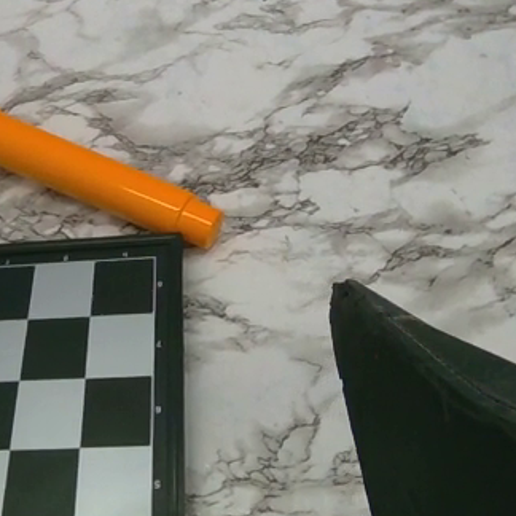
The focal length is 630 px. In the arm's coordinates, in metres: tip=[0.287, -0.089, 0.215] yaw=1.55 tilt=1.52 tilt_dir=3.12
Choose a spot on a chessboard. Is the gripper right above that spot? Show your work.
Chessboard: pixel (58, 496)
Where the gripper would land: (207, 492)
Error right in the picture: about -0.069 m
Error up in the picture: about -0.004 m
Picture right, in the arm's axes = (cos(yaw), sin(yaw)) = (cos(1.55), sin(1.55)) = (0.021, 1.000)
Picture up, in the arm's axes = (-sin(yaw), cos(yaw)) = (-1.000, 0.021)
Move = error right * picture right + error up * picture up = -0.069 * (0.021, 1.000) + (-0.004) * (-1.000, 0.021) = (0.003, -0.069) m
New position = tip + move = (0.287, -0.089) + (0.003, -0.069) = (0.290, -0.158) m
Distance to move = sqrt(0.003^2 + (-0.069)^2) = 0.069 m
Lined up (within 0.02 m)? 0.069 >= 0.02, so no
